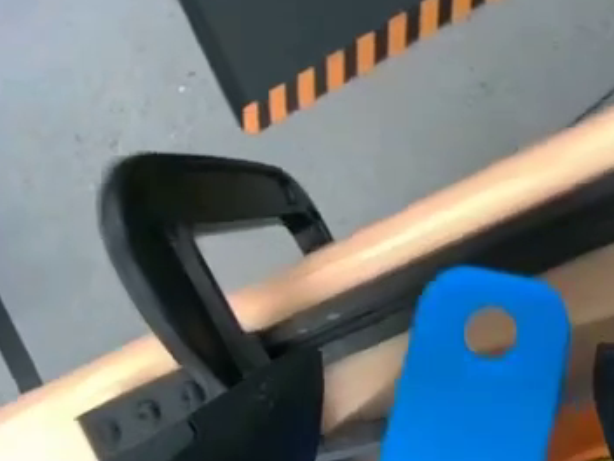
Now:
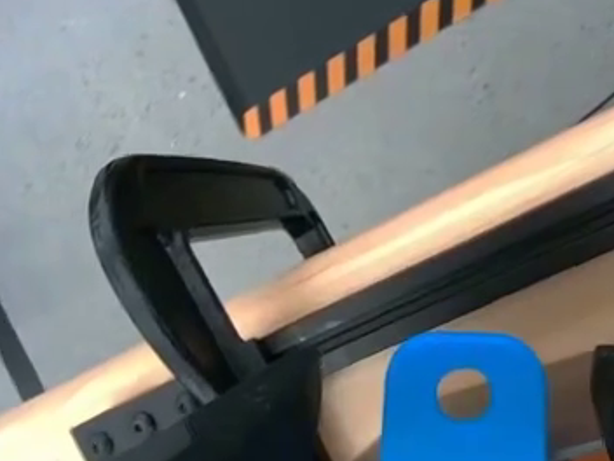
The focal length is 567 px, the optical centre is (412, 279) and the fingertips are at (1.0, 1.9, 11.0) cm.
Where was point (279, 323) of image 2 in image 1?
[281, 316]
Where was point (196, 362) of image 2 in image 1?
[200, 352]
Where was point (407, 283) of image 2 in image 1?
[406, 278]
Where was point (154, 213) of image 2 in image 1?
[161, 211]
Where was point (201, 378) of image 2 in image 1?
[205, 367]
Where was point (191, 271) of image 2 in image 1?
[195, 265]
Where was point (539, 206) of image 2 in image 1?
[533, 209]
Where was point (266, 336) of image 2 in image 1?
[267, 328]
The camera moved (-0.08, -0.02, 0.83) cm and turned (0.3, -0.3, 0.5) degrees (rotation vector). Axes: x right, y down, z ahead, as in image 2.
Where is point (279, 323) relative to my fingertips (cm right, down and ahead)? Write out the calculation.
Match in image 1: (281, 316)
Lens distortion: small
With the camera's turn undone = (281, 316) rotated by (-0.3, 0.3, -0.5) degrees = (284, 320)
Disparity in x = 284 - 279 = 5 px, too small to triangulate
Depth by eye ≈ 19.1 cm
Right of the camera = (x - centre x) * depth / focal length = (279 - 412) * 19.1 / 567 = -4.5 cm
Down from the camera = (y - centre y) * depth / focal length = (323 - 279) * 19.1 / 567 = 1.5 cm
From the fingertips = (right, down, depth) - fingertips = (-4.5, 1.5, 19.1) - (1.0, 1.9, 11.0) = (-5.5, -0.4, 8.1) cm
Between the fingers? no
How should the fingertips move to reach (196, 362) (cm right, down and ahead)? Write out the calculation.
Match in image 1: (200, 352)
Lens distortion: small
With the camera's turn undone = (200, 352) rotated by (-0.3, 0.3, -0.5) degrees = (204, 357)
Disparity in x = 204 - 196 = 8 px, too small to triangulate
Depth by eye ≈ 16.5 cm
Right of the camera = (x - centre x) * depth / focal length = (196 - 412) * 16.5 / 567 = -6.3 cm
Down from the camera = (y - centre y) * depth / focal length = (362 - 279) * 16.5 / 567 = 2.4 cm
From the fingertips = (right, down, depth) - fingertips = (-6.3, 2.4, 16.5) - (1.0, 1.9, 11.0) = (-7.3, 0.5, 5.5) cm
Between the fingers? no
